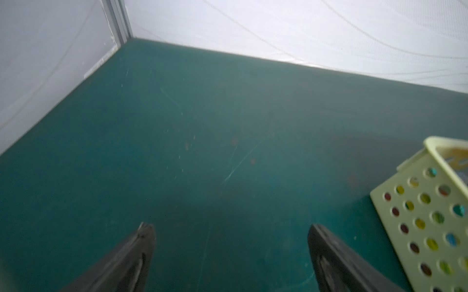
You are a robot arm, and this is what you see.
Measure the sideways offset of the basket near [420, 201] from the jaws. right: 16.0 cm
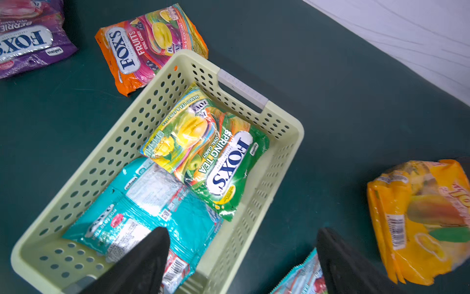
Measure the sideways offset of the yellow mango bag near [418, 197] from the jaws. right: 25.4 cm
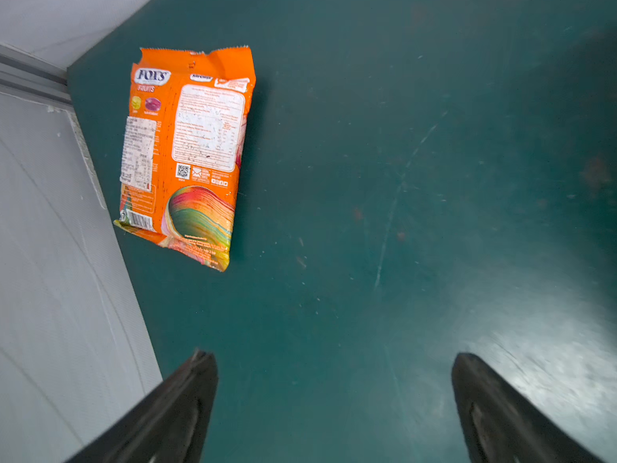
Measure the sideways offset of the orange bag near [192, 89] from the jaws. left: 12.2 cm
